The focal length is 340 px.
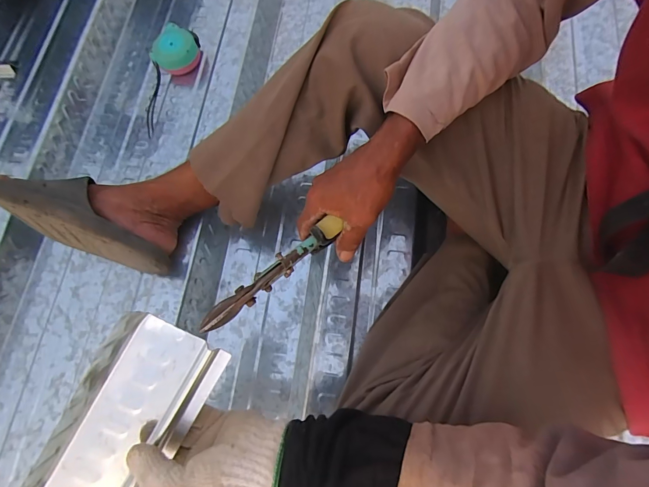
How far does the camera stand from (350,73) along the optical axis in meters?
0.365

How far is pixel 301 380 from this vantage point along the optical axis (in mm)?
477

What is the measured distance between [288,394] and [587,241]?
0.421 m

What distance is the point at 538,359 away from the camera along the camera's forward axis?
0.342m

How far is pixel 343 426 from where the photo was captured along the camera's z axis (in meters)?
0.291

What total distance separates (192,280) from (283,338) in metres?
0.163

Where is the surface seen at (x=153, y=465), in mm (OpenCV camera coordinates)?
(-148, 193, 294)

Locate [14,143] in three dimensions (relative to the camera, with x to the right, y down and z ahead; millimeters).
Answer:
(-513, -166, 562)

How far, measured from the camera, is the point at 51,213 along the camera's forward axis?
419 mm

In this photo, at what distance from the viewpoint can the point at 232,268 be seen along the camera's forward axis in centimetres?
55.5

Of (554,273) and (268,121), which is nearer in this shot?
(554,273)

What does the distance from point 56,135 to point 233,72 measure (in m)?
0.322

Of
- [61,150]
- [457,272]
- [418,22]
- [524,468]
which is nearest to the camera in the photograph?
[524,468]

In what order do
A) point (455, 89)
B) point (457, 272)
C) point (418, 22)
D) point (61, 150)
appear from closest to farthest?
point (455, 89), point (418, 22), point (457, 272), point (61, 150)

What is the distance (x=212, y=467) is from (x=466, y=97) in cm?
41.2

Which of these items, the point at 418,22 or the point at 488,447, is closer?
the point at 488,447

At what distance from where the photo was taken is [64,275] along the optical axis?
21.90 inches

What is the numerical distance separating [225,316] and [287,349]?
19.9 centimetres

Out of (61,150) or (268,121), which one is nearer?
(268,121)

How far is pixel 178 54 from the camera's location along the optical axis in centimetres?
56.1

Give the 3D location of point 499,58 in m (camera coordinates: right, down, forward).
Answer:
(0.165, -0.174, 0.320)

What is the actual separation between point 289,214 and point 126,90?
1.321ft

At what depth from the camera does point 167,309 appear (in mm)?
485
